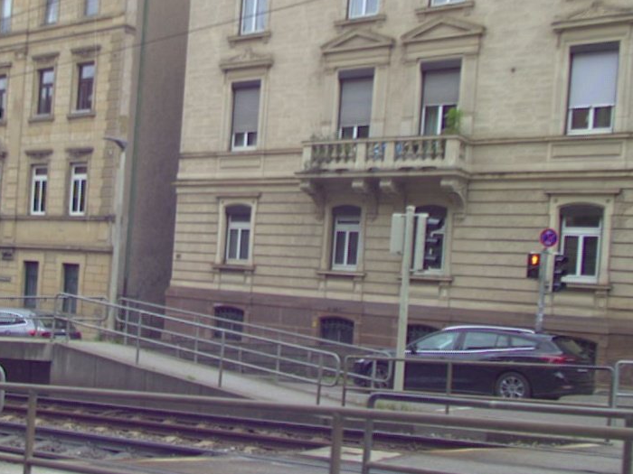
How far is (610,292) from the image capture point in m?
22.2

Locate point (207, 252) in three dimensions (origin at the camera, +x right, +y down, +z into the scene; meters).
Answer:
(-3.37, 0.45, 27.87)

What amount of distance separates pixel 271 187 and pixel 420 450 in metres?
16.1

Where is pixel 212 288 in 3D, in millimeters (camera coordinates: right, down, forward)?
(-3160, 1513, 27575)

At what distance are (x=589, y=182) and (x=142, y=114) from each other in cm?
1529

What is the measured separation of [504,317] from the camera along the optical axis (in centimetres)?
2331

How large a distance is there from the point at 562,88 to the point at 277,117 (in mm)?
7808

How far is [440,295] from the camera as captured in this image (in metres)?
24.2

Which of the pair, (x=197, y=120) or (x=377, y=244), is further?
(x=197, y=120)

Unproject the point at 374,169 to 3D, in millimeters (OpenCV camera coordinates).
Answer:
(1403, -1695, 24371)

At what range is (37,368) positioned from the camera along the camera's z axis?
1716cm

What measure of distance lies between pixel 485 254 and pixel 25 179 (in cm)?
1724

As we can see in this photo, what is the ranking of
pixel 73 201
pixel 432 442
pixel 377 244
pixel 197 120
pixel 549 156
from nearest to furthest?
pixel 432 442 → pixel 549 156 → pixel 377 244 → pixel 197 120 → pixel 73 201

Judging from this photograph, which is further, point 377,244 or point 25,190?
point 25,190

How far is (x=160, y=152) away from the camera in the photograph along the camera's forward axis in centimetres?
3232

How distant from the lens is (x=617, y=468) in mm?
9540

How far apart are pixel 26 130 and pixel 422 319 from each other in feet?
55.3

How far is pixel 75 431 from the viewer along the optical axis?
39.5 feet

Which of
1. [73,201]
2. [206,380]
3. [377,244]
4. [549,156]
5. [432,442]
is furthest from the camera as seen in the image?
[73,201]

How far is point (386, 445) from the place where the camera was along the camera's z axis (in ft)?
38.6

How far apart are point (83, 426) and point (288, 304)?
14.1 m

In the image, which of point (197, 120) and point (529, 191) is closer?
point (529, 191)

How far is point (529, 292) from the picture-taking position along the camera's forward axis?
2306 centimetres
